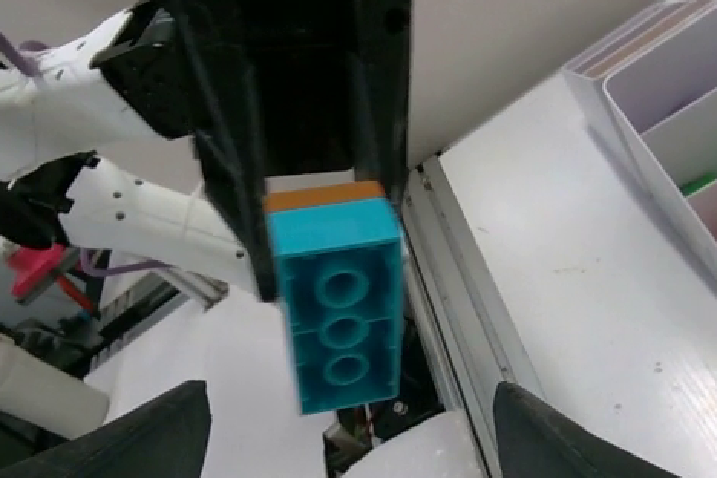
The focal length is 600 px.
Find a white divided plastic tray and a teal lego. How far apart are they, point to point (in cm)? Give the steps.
White divided plastic tray: pixel (708, 103), depth ≈ 39.0 cm
Teal lego: pixel (337, 252), depth ≈ 15.1 cm
Difference across the image ≈ 26.0 cm
Depth difference = 39.0 − 15.1 = 23.9 cm
Distance = √(difference across the image² + depth difference²) = √(26.0² + 23.9²) = 35.3 cm
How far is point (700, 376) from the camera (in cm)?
41.2
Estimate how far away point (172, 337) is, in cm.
87.9
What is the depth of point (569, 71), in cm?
53.0
